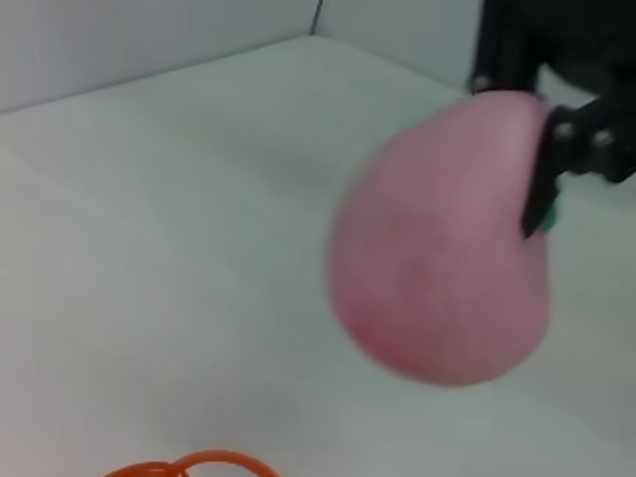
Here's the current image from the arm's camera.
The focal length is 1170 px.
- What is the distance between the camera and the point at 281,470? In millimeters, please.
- 410 mm
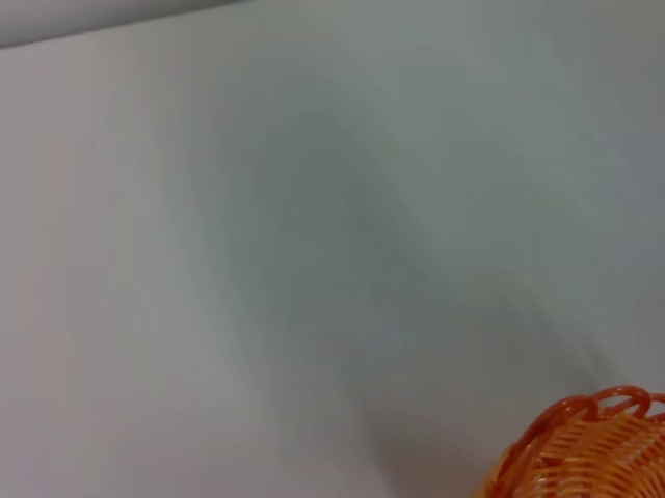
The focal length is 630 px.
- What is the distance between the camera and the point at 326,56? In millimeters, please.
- 368 mm
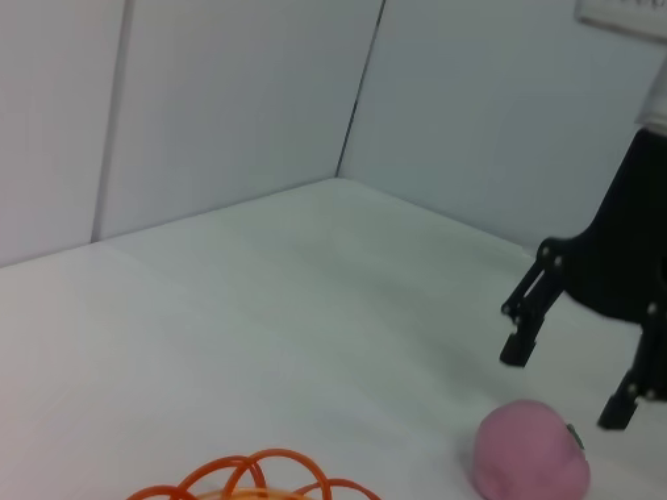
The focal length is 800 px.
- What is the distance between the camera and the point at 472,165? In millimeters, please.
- 842 mm
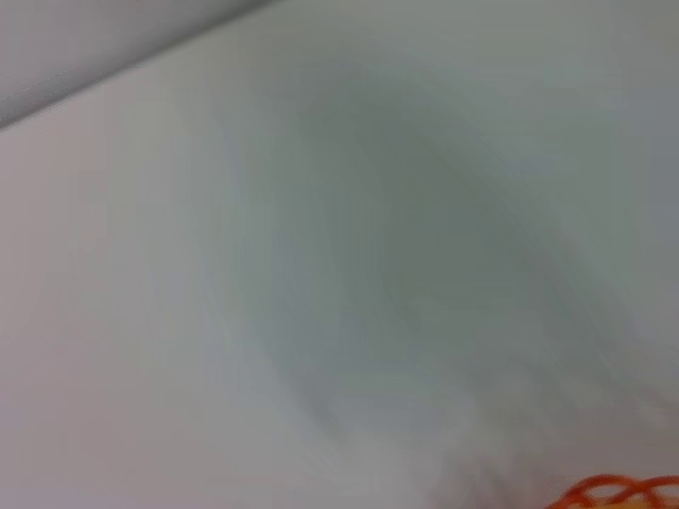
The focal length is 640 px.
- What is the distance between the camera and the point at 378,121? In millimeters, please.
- 348 mm
